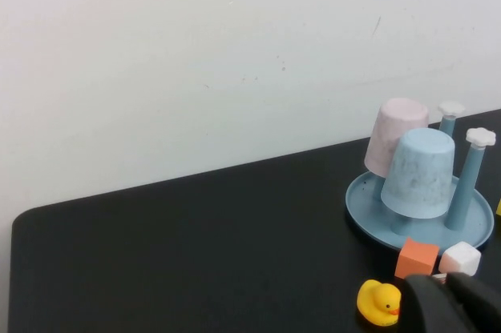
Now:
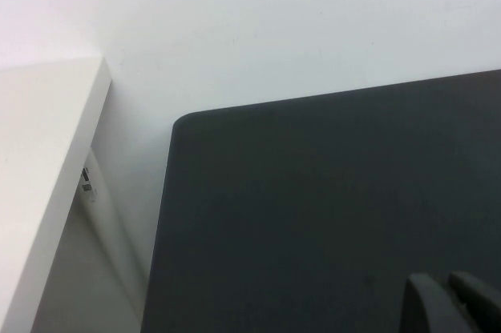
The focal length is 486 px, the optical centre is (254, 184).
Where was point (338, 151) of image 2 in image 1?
[188, 239]
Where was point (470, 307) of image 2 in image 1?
on the gripper
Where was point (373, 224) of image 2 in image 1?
[226, 313]
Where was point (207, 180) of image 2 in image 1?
[57, 286]
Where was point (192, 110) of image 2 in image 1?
[31, 207]
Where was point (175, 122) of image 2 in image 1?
[14, 221]
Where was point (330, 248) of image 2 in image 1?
out of view
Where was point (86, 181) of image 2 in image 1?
out of view
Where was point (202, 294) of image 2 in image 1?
out of view
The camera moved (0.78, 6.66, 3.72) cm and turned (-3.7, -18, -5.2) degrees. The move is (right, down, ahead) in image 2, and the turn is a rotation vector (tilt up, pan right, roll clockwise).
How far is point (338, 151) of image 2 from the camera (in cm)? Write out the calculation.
Same point in image 1: (188, 239)
Lens distortion: small
Without the rotation = (188, 239) rotated by (3.7, 18, 5.2) degrees = (338, 208)
Disparity in y = 208 - 151 = 57 px
Pixels from centre = 208 - 184 = 24 px
Depth = (focal length · move down - pixels from centre · move ahead) / disparity = (486 · 6.66 - 24 · 3.72) / 57 = (3236.76 - 89.28) / 57 = 3147.48 / 57 = 55.2 cm
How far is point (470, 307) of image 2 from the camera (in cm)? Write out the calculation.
Same point in image 1: it moves with the camera, so can't triangulate
Estimated depth ≈ 9.6 cm
